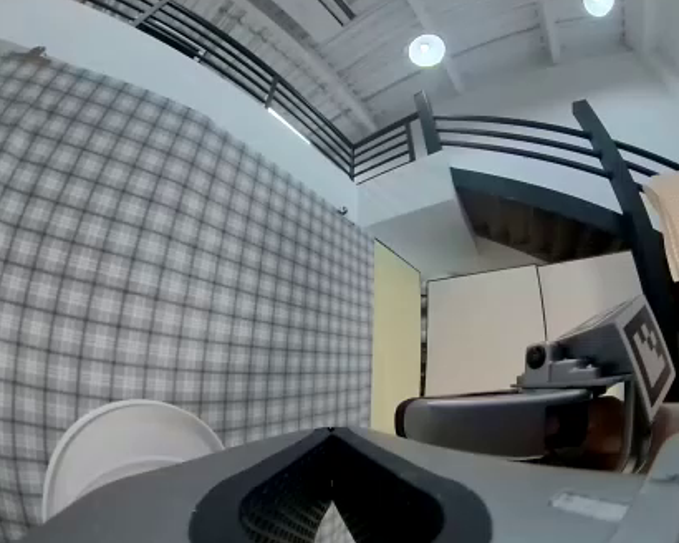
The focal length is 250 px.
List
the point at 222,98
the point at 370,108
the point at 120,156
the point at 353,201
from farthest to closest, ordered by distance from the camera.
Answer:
the point at 370,108 > the point at 353,201 > the point at 222,98 > the point at 120,156

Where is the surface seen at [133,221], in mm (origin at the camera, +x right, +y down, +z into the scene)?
(-530, -145, 531)

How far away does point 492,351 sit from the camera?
165.6 centimetres

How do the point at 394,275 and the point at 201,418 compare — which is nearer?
the point at 201,418

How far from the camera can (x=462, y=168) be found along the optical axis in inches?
99.70

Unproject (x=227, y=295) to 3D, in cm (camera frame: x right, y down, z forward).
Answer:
(-33.7, 6.9, 71.0)

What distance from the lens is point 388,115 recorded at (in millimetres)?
3909

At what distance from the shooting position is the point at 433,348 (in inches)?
76.31

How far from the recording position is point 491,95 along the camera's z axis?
3.19m

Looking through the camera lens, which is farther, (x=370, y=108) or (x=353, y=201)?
(x=370, y=108)

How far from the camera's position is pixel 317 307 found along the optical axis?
3.347ft

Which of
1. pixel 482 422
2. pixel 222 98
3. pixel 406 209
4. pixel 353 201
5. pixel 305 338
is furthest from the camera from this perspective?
pixel 353 201

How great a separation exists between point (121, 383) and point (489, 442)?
692 mm

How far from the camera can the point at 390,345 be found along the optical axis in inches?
58.36

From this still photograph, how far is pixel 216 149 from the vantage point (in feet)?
2.52

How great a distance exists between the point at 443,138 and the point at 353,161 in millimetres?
1179

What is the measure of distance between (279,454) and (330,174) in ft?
8.90

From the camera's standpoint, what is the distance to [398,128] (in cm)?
304.5

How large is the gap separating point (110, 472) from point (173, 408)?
0.17 m

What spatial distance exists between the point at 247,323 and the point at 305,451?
73.1cm

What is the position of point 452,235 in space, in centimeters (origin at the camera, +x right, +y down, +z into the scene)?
(129.6, -42.0, 277.7)

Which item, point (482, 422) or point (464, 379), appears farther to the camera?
point (464, 379)

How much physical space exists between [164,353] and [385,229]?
8.264ft
